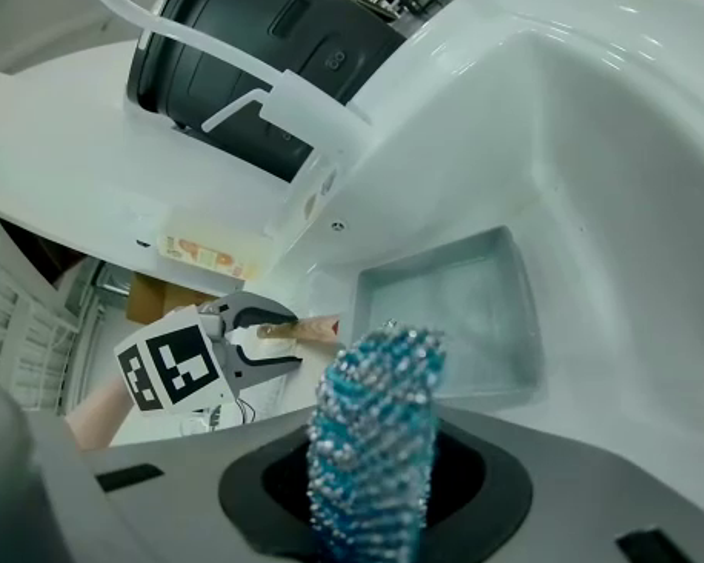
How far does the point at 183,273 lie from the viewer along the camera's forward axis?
1234mm

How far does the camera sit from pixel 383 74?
0.210 metres

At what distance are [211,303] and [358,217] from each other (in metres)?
0.200

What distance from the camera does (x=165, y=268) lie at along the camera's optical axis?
117.9 cm

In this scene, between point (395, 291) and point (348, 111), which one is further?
point (395, 291)

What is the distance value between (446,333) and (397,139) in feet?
0.667

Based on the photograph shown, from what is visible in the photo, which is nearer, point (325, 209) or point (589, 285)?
point (589, 285)

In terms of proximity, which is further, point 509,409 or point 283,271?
point 283,271

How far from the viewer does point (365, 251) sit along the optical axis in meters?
0.348

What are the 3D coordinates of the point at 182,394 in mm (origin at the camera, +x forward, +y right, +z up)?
(154, -136, -87)

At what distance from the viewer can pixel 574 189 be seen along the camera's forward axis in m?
0.144

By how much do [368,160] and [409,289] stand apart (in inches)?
6.31

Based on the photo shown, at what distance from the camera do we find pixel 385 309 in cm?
30.3

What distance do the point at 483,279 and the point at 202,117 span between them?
31.66 inches

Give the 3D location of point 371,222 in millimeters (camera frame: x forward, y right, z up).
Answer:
(298, 24, 78)

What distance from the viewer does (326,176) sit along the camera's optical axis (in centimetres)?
31.1

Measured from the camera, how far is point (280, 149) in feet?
2.087
